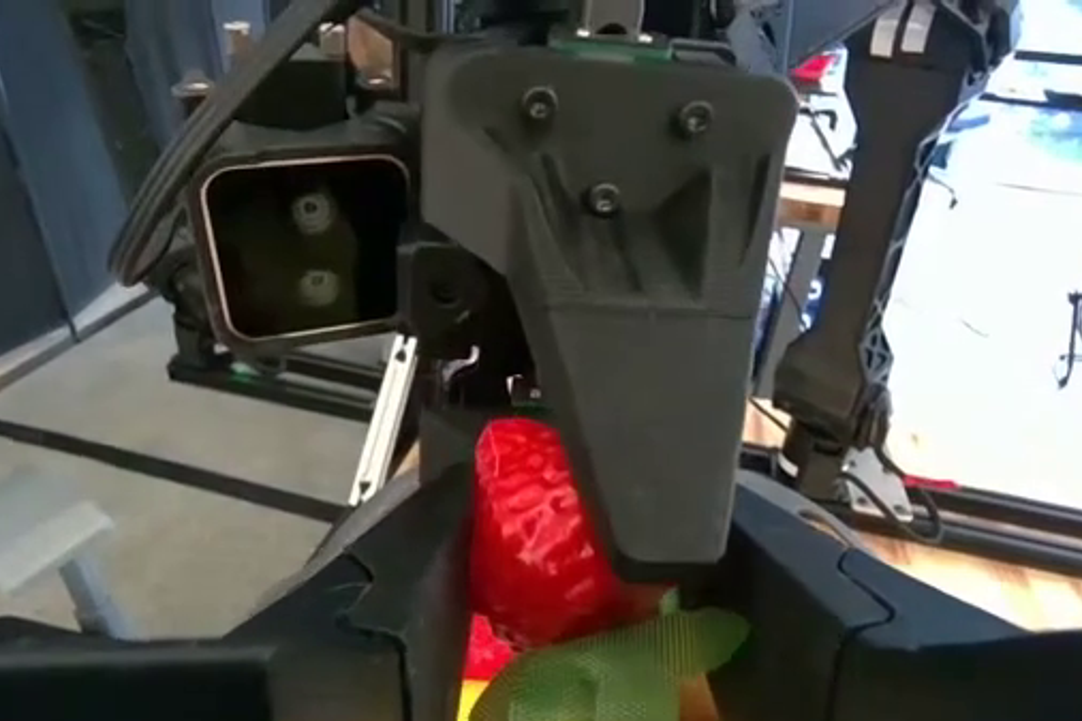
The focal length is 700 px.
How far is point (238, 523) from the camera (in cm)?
171.8
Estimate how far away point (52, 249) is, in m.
2.34
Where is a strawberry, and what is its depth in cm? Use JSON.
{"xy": [548, 591], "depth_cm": 8.4}
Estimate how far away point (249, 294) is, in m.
0.15
